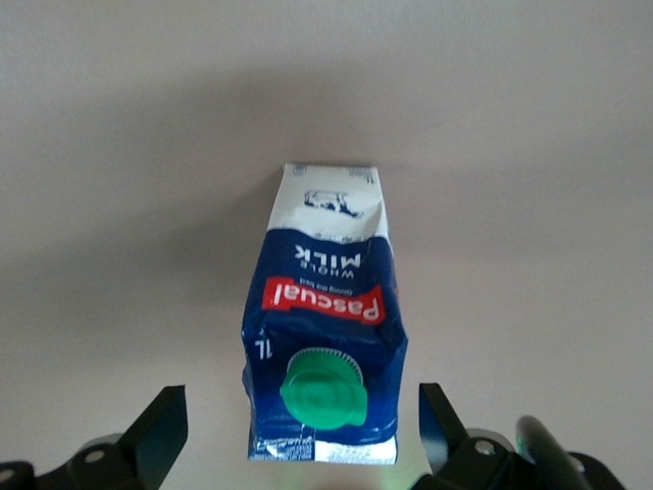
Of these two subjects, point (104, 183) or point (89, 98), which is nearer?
point (89, 98)

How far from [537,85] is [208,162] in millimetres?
259

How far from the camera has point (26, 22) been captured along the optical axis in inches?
10.66

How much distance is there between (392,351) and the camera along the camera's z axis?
16.0 cm

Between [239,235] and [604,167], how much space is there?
31.3 cm

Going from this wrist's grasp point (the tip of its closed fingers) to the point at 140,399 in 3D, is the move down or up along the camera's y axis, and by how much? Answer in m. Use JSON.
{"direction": "down", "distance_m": 0.115}

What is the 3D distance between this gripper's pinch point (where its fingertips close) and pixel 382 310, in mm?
48

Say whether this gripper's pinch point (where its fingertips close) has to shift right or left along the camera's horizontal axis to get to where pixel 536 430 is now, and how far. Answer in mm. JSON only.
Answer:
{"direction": "right", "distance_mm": 92}

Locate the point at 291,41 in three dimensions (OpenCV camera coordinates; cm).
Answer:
(-2.7, -14.5, 27.7)

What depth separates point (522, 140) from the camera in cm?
31.2

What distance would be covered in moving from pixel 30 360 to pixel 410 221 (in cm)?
42.4

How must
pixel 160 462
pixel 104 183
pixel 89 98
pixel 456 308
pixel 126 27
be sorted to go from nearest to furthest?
pixel 160 462 < pixel 126 27 < pixel 89 98 < pixel 104 183 < pixel 456 308

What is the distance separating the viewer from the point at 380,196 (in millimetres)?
275

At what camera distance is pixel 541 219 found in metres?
0.345

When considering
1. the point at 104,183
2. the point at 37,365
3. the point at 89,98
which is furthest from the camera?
the point at 37,365

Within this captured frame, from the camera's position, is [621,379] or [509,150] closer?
[509,150]

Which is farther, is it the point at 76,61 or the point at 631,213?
the point at 631,213

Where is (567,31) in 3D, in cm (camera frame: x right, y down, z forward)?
(16.8, -15.2, 27.5)

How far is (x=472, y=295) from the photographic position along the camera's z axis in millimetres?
383

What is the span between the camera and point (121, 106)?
29.7 cm

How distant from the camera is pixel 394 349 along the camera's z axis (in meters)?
0.160

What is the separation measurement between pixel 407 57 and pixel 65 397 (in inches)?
19.64

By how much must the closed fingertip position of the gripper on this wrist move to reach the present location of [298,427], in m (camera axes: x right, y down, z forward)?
(-0.002, 0.017, 0.004)

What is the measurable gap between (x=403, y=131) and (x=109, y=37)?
22.2 centimetres

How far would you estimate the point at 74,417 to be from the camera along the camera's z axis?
462 mm

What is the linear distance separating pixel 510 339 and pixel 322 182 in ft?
0.890

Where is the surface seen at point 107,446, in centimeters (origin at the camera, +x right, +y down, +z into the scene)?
(-6.1, 5.5, 10.8)
